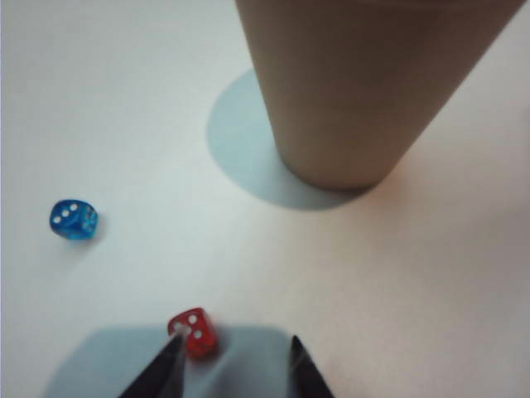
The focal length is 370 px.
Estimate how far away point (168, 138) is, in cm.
16.0
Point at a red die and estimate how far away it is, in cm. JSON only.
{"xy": [201, 342], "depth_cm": 11.5}
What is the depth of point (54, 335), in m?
0.128
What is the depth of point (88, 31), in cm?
18.9
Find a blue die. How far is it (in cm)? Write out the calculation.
Location: (72, 217)
Edge pixels: (73, 200), (73, 239)
Apparent size = 239 − 200 = 39 px
Real size ≈ 1.4 cm
Distance = focal length × real size ÷ apparent size = 370 × 1.4 ÷ 39 = 13.3 cm
